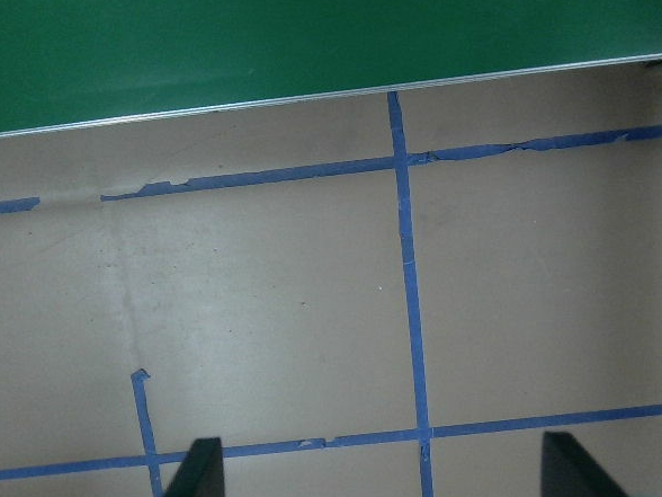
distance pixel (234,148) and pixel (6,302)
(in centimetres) 24.4
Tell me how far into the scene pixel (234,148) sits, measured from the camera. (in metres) 0.433
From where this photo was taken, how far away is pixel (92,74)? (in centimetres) 35.7
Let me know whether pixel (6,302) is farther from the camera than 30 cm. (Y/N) Y
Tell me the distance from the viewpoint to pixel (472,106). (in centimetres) 42.2
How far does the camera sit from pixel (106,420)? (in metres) 0.474
